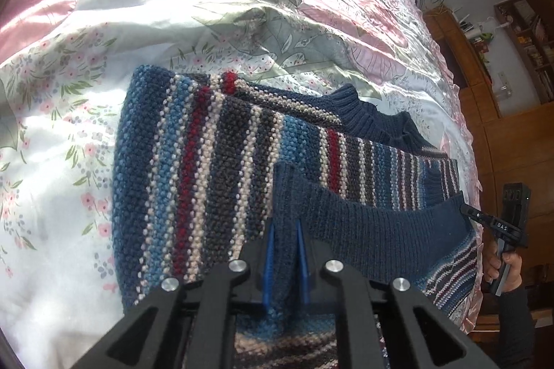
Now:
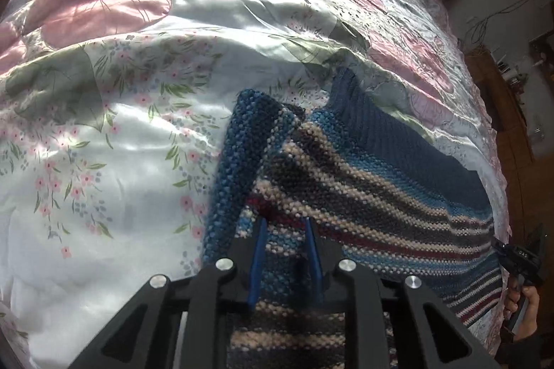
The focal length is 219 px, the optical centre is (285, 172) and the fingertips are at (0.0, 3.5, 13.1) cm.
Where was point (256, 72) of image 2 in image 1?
[153, 48]
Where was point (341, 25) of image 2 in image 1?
out of view
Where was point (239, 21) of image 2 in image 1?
out of view
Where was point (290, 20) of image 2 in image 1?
out of view
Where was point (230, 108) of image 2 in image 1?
[126, 91]
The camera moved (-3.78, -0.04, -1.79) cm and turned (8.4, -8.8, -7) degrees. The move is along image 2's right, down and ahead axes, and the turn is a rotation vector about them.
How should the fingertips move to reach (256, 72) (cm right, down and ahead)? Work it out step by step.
Same point in image 1: (153, 48)
Lens distortion: too large to triangulate
Estimated depth: about 14.8 cm
Right of the camera: about -2.1 cm
Down from the camera: about -7.4 cm
Offset = (right, down, depth) - fingertips = (-2.1, -7.4, 14.8) - (0.0, 3.5, 13.1) = (-2.1, -10.9, 1.7) cm
Between the fingers? no
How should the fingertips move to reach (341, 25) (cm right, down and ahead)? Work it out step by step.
Same point in image 1: out of view, so can't triangulate
Estimated depth: about 21.8 cm
Right of the camera: about 6.8 cm
Down from the camera: about -18.1 cm
Offset = (right, down, depth) - fingertips = (6.8, -18.1, 21.8) - (0.0, 3.5, 13.1) = (6.8, -21.6, 8.7) cm
Between the fingers? no
